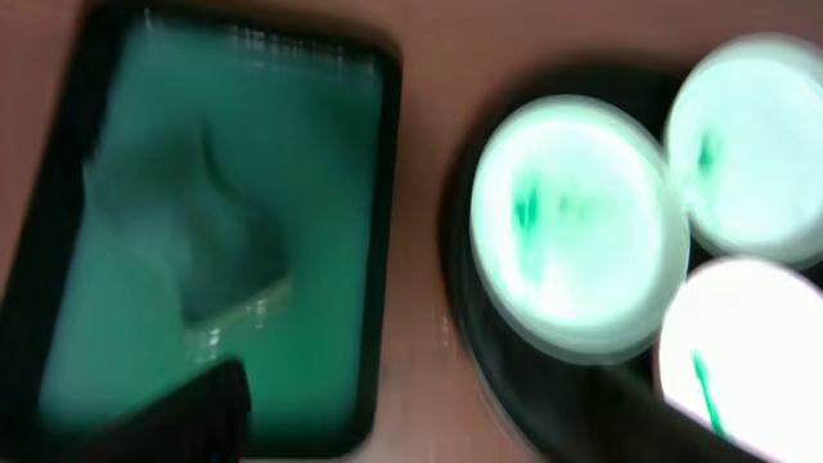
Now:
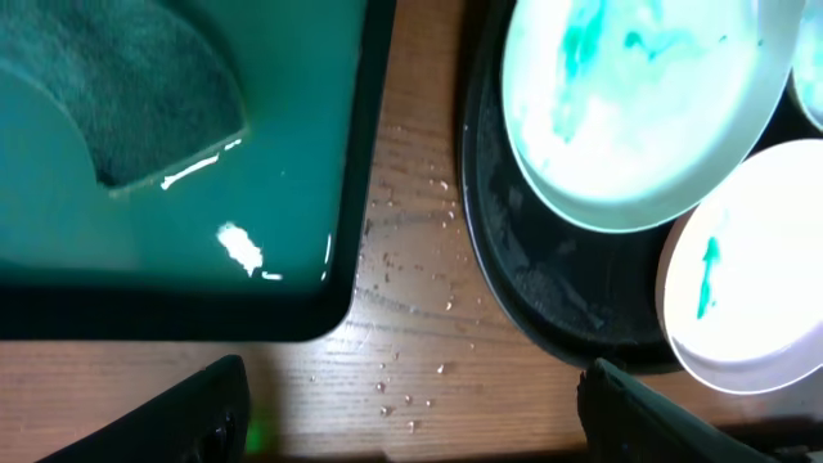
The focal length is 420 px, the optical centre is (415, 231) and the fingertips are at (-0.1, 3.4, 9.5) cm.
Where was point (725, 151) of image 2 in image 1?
[667, 279]
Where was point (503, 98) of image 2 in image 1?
[478, 251]
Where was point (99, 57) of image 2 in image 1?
[203, 239]
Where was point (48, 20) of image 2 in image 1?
[175, 222]
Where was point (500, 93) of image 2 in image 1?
[475, 247]
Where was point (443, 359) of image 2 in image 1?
out of view
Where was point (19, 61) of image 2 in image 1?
[152, 250]
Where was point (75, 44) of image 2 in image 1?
[189, 232]
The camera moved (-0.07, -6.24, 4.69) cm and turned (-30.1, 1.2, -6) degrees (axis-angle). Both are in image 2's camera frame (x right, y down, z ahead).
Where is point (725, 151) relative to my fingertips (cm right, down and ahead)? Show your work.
Match in image 1: (667, 279)
Lens distortion: small
With the camera's turn undone = (667, 279) rotated by (30.1, -1.2, 6) degrees = (676, 78)
Disparity in y = 78 - 151 = -73 px
Pixels from centre = 78 - 231 = -153 px
Depth = (focal length * move down - pixels from centre * move ahead) / disparity = (420 * (-6.24) - (-153) * 4.69) / (-73) = (-2620.8 - (-717.57)) / (-73) = -1903.23 / (-73) = 26.1 cm
Right of the camera ≈ 19.6 cm
Down from the camera ≈ -5.1 cm
From the fingertips = (right, down, depth) - fingertips = (19.6, -5.1, 26.1) - (-0.1, 3.4, 9.5) = (19.7, -8.5, 16.6) cm
Would closing now pinch that exact spot? no
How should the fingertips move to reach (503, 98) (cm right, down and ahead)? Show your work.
Match in image 1: (478, 251)
Lens distortion: small
With the camera's turn undone = (478, 251) rotated by (30.1, -1.2, 6) degrees = (486, 22)
Disparity in y = 22 - 98 = -76 px
Pixels from centre = 22 - 231 = -209 px
Depth = (focal length * move down - pixels from centre * move ahead) / disparity = (420 * (-6.24) - (-209) * 4.69) / (-76) = (-2620.8 - (-980.21)) / (-76) = -1640.59 / (-76) = 21.6 cm
Right of the camera = (x - centre x) * depth / focal length = (503 - 415) * 21.6 / 420 = 4.5 cm
Down from the camera = (y - centre y) * depth / focal length = (98 - 231) * 21.6 / 420 = -6.8 cm
From the fingertips = (right, down, depth) - fingertips = (4.5, -6.8, 21.6) - (-0.1, 3.4, 9.5) = (4.6, -10.2, 12.1) cm
Would closing now pinch that exact spot? no
